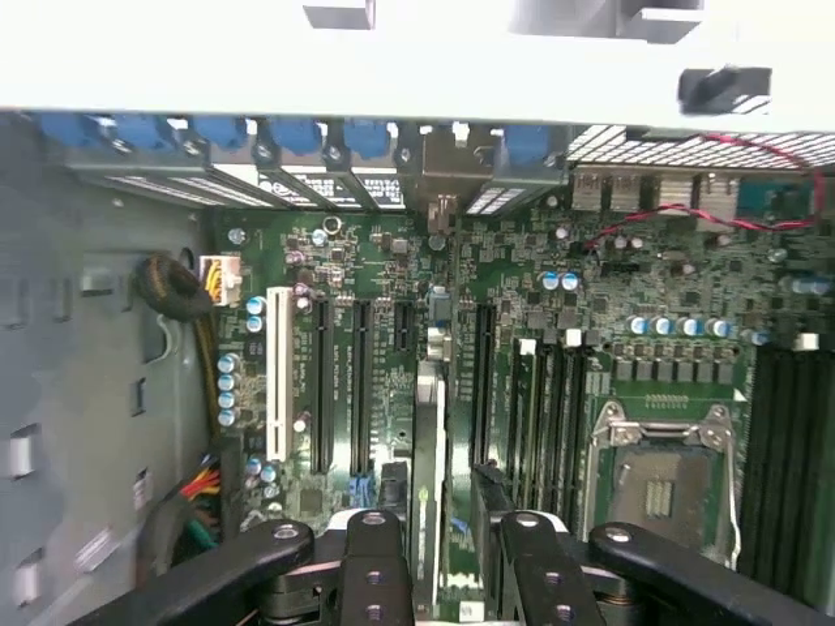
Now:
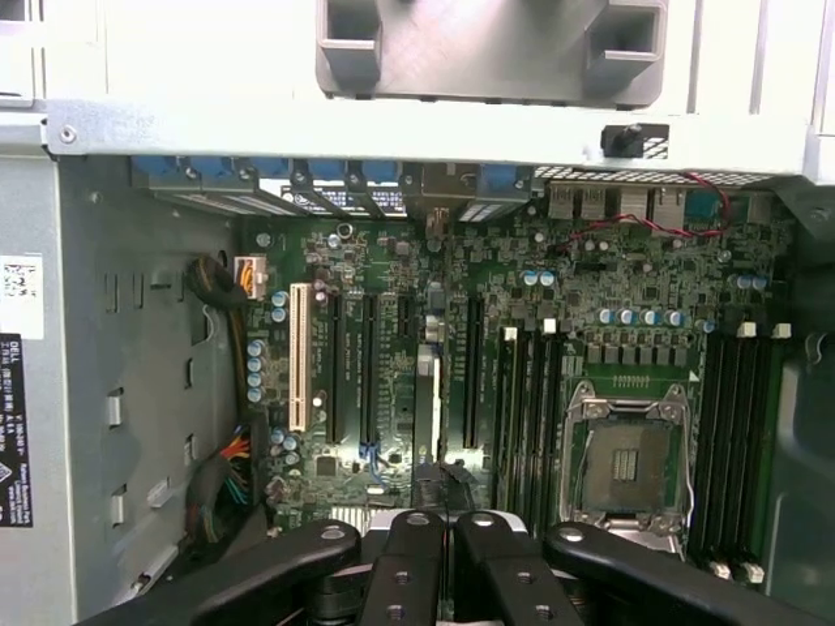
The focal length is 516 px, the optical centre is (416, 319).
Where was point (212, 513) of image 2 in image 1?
[168, 566]
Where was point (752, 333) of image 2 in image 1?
[812, 346]
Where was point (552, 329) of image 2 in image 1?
[576, 341]
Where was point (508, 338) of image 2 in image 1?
[524, 352]
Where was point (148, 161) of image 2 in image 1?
[56, 124]
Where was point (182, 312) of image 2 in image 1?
[129, 323]
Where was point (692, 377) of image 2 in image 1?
[737, 396]
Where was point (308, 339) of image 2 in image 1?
[289, 352]
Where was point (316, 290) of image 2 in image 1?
[298, 295]
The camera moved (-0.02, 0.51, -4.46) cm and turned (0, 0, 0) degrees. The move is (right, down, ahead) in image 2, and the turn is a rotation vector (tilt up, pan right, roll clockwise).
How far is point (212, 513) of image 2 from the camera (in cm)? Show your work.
In image 1: (168, 566)
Lens distortion: small
With the camera's turn undone = (168, 566) rotated by (0, 0, 0) degrees = (168, 566)
Parallax in y = 566 − 513 = 53 px
Pixels from centre = 566 − 319 = 247 px
Depth = (focal length × move down − pixels from centre × move ahead) ÷ parallax = (516 × 0.51 − 247 × (-4.46)) ÷ 53 = (263.16 − (-1101.62)) ÷ 53 = 1364.78 ÷ 53 = 25.8 cm
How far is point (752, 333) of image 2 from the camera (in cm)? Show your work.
In image 1: (812, 346)
Lens distortion: small
With the camera's turn undone = (812, 346) rotated by (0, 0, 0) degrees = (812, 346)
Parallax in x = 812 − 752 = 60 px
Pixels from centre = 812 − 416 = 396 px
Depth = (focal length × move right − pixels from centre × move ahead) ÷ parallax = (516 × (-0.02) − 396 × (-4.46)) ÷ 60 = (-10.32 − (-1766.16)) ÷ 60 = 1755.84 ÷ 60 = 29.3 cm
